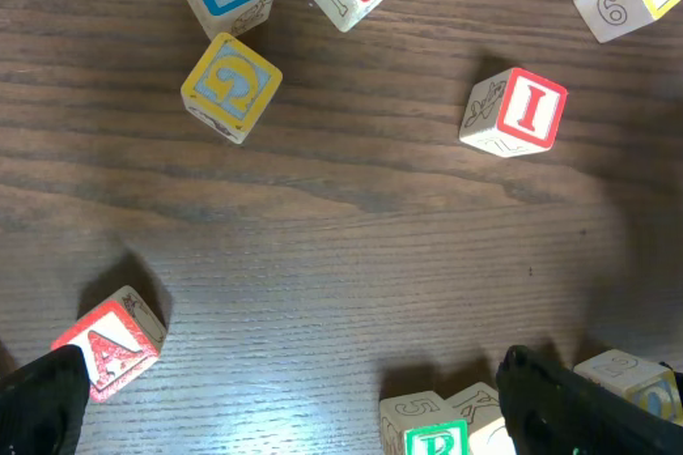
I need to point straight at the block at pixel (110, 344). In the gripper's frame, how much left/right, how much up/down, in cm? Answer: Move 6.8cm to the left and 4.1cm down.
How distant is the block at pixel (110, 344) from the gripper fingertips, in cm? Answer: It's 9.5cm.
